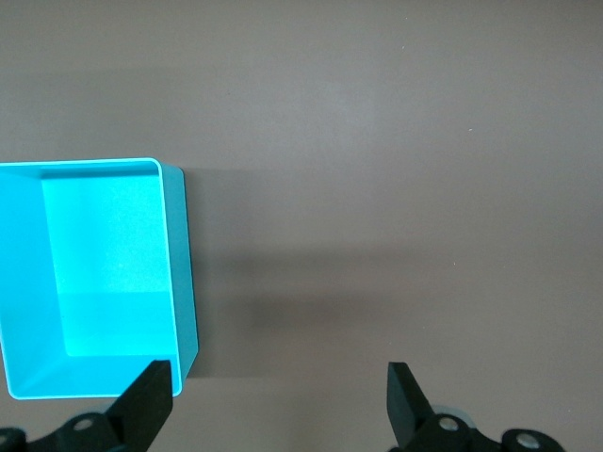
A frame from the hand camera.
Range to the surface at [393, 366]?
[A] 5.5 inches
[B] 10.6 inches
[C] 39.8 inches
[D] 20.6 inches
[A] 5.5 inches
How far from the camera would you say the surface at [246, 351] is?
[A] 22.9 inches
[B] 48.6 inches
[A] 22.9 inches
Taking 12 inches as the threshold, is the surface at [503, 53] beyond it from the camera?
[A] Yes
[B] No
[A] Yes
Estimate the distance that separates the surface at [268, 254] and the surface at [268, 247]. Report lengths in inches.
0.5 inches
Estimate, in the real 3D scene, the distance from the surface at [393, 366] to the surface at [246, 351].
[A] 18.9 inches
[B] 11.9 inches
[A] 18.9 inches
